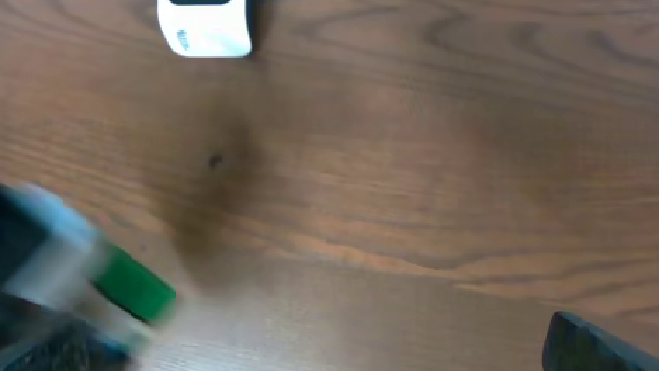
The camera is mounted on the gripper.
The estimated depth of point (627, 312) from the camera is 41.6cm.
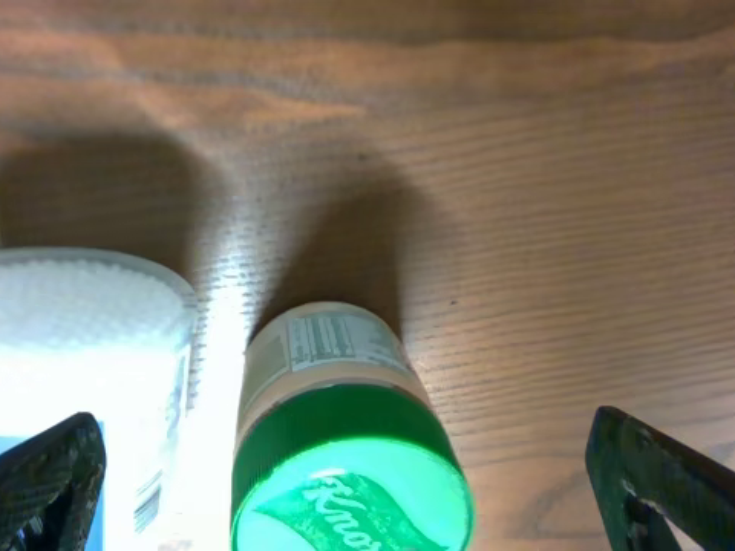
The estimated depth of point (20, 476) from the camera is 6.7cm.
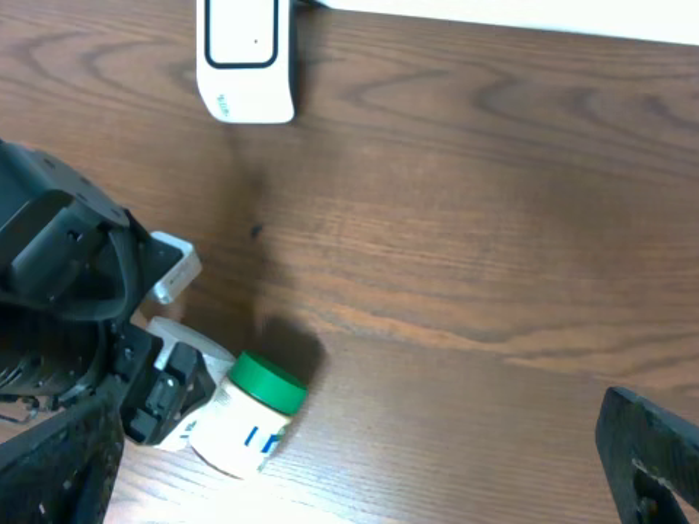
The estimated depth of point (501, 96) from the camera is 48.1cm.
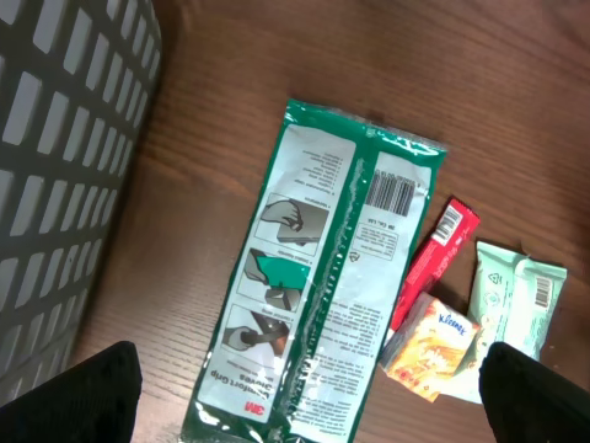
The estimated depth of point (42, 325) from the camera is 22.5cm.
